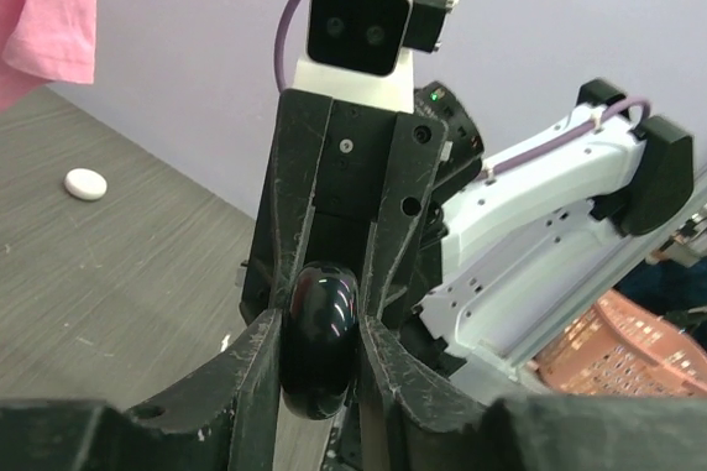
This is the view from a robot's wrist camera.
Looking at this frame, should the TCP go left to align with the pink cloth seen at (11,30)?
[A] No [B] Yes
[B] Yes
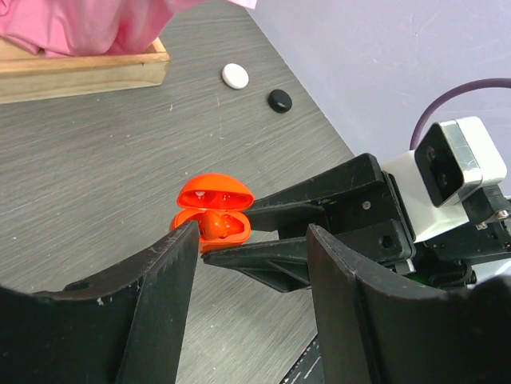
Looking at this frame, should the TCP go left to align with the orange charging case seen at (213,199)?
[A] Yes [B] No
[A] Yes
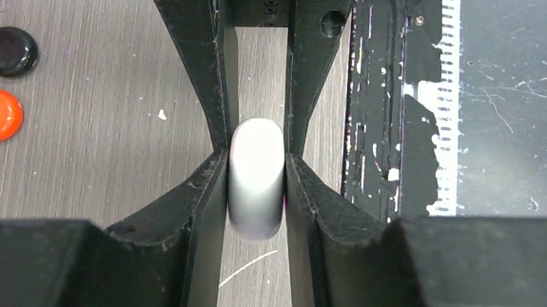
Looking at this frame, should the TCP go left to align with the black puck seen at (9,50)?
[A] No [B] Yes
[B] Yes
